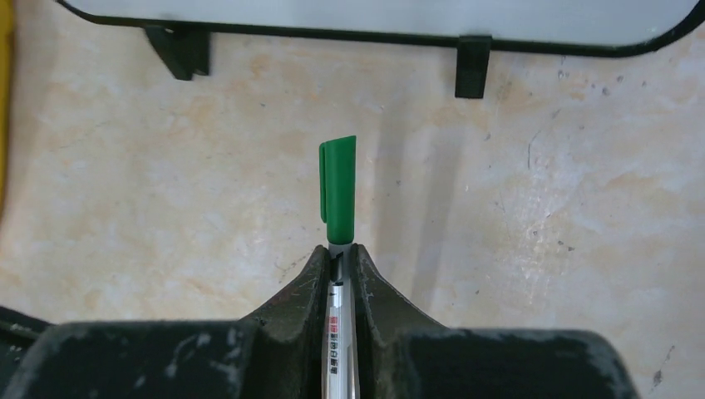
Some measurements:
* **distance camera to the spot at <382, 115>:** 19.2 cm
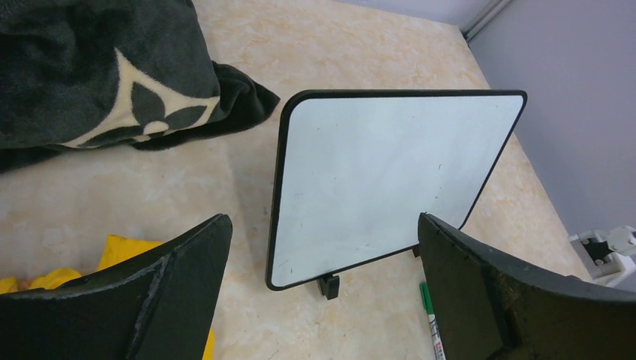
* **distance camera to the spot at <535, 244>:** 58.1 cm
